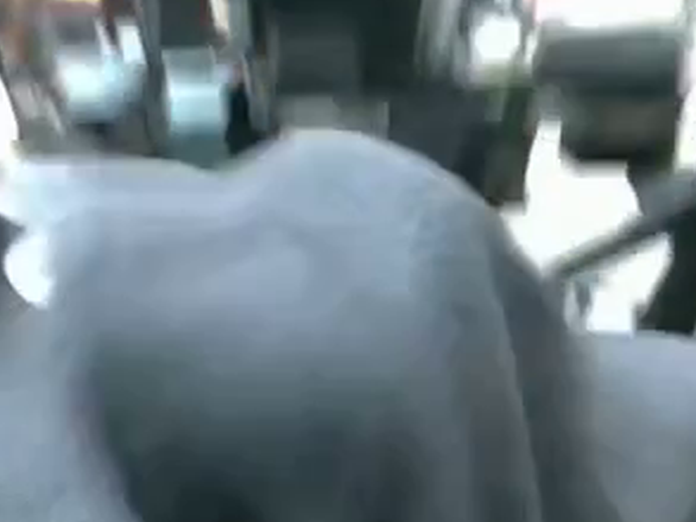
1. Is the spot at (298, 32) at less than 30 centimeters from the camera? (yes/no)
yes
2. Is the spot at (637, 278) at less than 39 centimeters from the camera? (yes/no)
no
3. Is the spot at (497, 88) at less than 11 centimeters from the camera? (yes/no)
no
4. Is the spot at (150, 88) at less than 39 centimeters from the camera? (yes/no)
yes
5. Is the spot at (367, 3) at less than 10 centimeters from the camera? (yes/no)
no
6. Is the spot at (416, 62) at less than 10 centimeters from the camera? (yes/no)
no
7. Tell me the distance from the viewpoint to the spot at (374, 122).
22.7 centimeters
